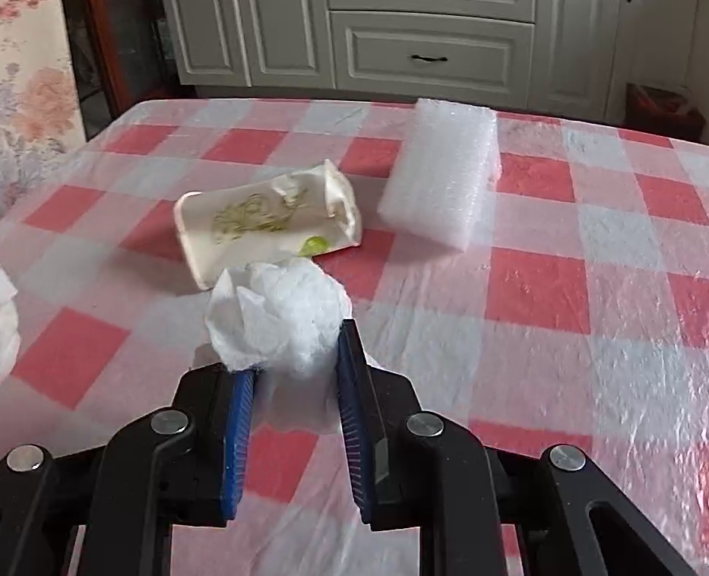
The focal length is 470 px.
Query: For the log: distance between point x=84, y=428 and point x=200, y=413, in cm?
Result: 14.8 cm.
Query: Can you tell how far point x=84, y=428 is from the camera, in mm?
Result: 187 mm.
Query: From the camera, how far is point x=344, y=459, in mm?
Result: 181 mm.
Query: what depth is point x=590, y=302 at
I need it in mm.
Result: 231 mm.
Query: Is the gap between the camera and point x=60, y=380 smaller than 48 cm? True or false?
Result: True.
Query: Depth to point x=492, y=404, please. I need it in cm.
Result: 19.5 cm.
